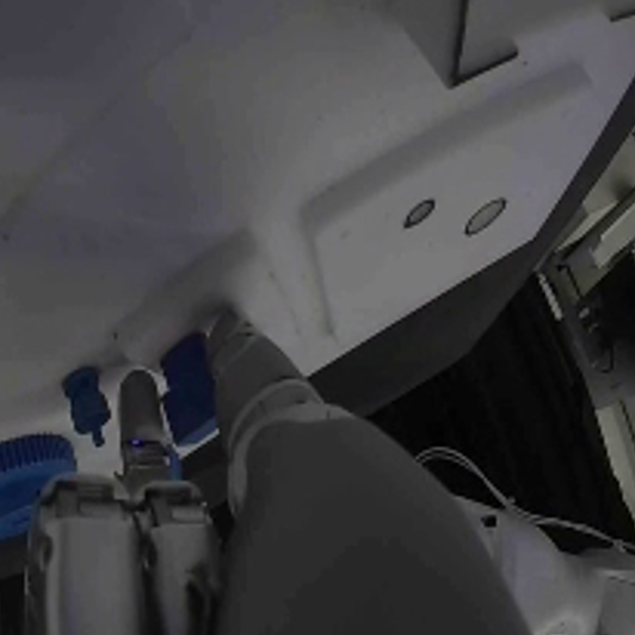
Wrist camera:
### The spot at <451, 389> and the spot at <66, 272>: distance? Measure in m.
1.350 m

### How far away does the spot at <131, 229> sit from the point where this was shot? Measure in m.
0.094 m

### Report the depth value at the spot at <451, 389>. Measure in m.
1.330 m

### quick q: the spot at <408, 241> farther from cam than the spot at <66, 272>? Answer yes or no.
yes

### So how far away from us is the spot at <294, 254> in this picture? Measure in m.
0.145 m

